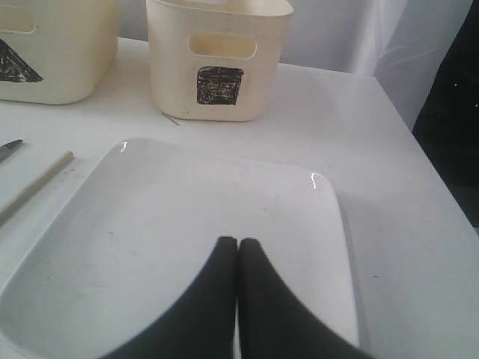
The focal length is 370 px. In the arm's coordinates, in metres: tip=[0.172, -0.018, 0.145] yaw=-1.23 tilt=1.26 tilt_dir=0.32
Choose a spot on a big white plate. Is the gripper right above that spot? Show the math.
Big white plate: at (150, 225)
Spot straight below the gripper: below the picture
Gap right in the picture ≈ -0.063 m
Gap up in the picture ≈ 0.153 m
Picture right, in the arm's axes = (cos(yaw), sin(yaw)) = (cos(-1.23), sin(-1.23)) = (0.334, -0.942)
Picture up, in the arm's axes = (-sin(yaw), cos(yaw)) = (0.942, 0.334)
Move = gap right · picture right + gap up · picture up = -0.063 · (0.334, -0.942) + 0.153 · (0.942, 0.334) = (0.123, 0.110) m
New position = tip + move = (0.172, -0.018) + (0.123, 0.110) = (0.295, 0.092) m
Length of the move = √(0.123² + 0.110²) = 0.165 m
Lined up (within 0.02 m)? 0.165 ≥ 0.02, so no
